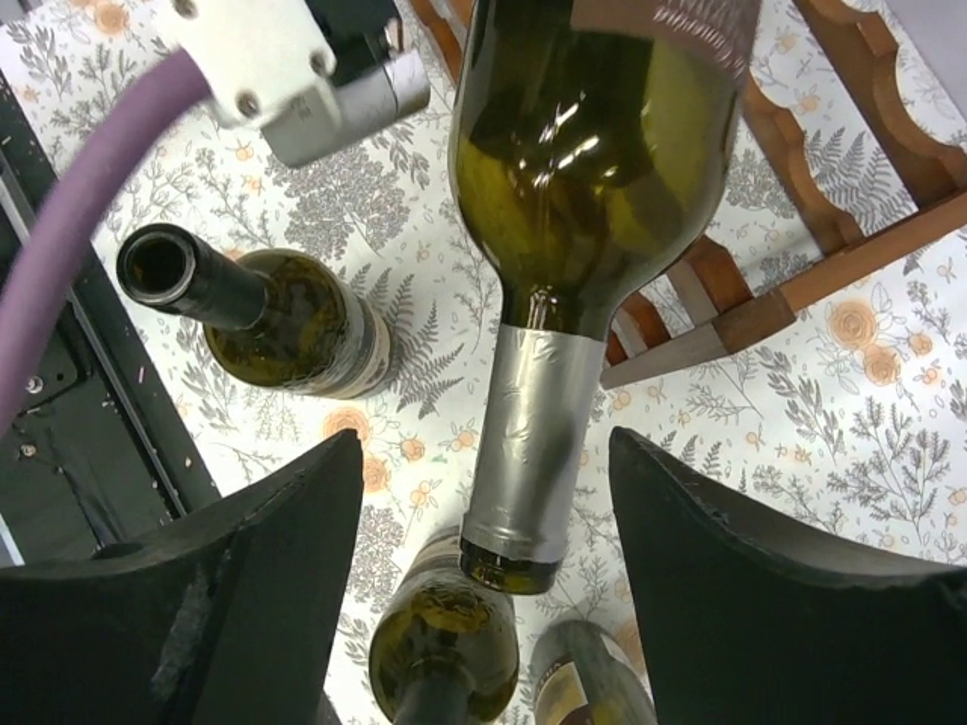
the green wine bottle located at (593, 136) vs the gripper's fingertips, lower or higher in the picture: Higher.
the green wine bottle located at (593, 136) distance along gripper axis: 3.5 cm.
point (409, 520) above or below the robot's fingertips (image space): Below.
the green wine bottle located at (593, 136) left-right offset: Right by 2.4 cm.
